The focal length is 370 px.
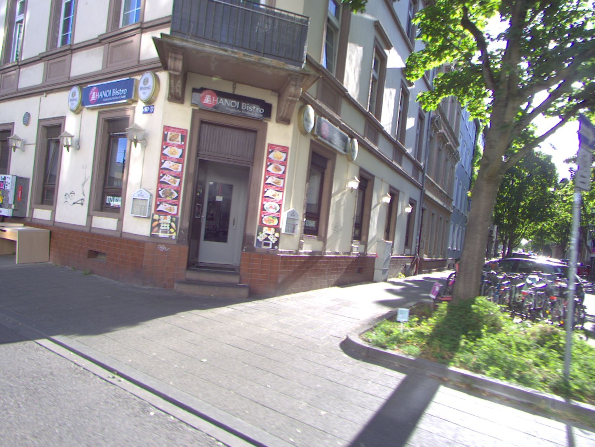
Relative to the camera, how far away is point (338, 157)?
9819 mm

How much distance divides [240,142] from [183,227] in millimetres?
2042

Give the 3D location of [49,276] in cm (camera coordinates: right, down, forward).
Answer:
(-498, 103, 735)

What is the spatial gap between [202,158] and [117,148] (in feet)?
8.39

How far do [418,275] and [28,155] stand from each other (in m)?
16.6

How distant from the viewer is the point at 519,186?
87.9ft

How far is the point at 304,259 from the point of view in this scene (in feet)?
27.8

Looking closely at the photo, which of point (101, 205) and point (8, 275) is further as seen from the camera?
point (101, 205)

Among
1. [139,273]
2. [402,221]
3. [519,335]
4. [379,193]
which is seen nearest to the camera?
[519,335]

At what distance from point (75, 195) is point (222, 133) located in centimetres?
393

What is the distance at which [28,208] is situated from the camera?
9684mm

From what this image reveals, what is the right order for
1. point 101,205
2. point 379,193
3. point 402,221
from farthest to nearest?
point 402,221 > point 379,193 > point 101,205

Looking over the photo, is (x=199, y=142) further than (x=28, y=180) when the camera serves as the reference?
No

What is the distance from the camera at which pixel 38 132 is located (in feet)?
31.6

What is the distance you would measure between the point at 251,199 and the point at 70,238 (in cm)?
440

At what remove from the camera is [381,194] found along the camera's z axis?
13087mm

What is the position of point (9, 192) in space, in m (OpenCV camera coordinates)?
(-7.34, -0.76, 9.38)

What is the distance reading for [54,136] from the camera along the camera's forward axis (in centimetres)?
942

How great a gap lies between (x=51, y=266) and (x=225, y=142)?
200 inches

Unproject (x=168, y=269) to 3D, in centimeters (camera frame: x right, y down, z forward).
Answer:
(-250, 86, 710)

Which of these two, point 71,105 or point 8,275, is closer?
point 8,275

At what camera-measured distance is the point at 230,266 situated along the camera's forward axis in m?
8.93

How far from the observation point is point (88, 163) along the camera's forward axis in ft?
27.4
